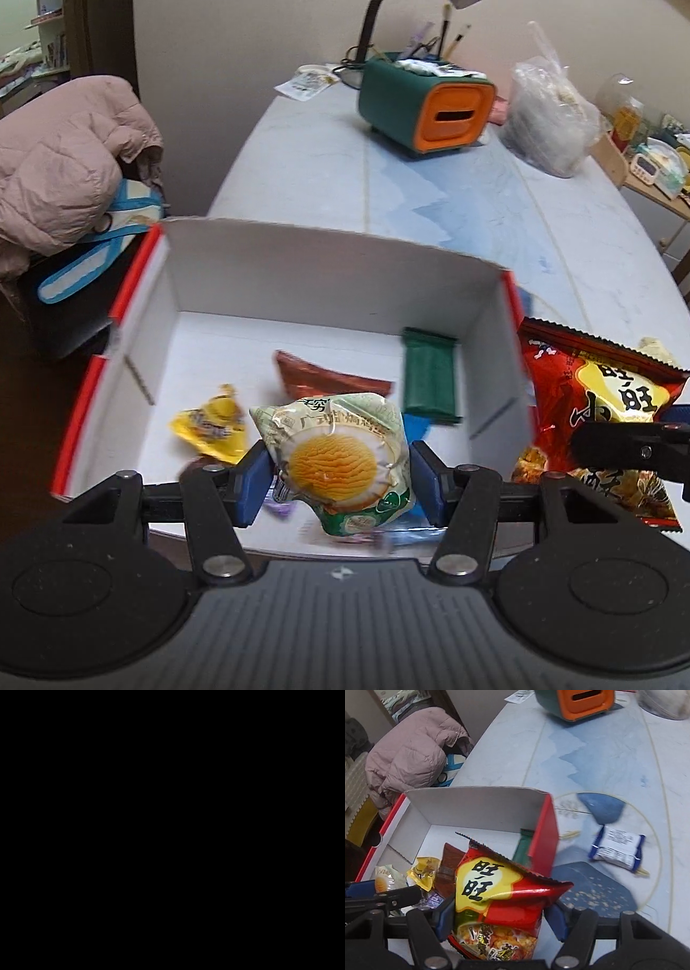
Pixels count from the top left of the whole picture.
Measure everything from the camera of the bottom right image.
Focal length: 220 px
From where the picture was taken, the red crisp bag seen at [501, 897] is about 117 millimetres away.
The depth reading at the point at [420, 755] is 849 millimetres.
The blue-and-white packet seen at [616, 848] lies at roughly 308 millimetres from the camera.
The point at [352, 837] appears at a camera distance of 1397 millimetres.
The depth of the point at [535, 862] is 246 millimetres.
